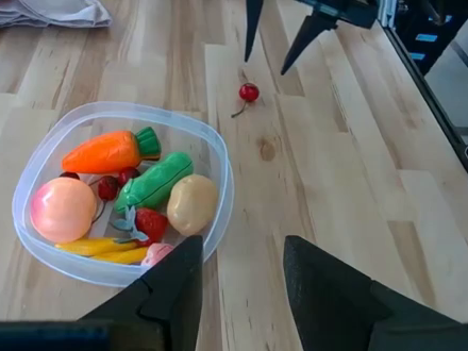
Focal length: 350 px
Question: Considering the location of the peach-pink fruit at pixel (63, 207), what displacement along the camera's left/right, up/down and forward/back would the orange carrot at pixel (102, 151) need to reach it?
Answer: 0.7 inches left, 2.0 inches down, 1.6 inches back

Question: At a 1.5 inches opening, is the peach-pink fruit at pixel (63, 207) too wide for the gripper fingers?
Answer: Yes

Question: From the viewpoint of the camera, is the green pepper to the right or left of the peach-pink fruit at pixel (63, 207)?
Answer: Right

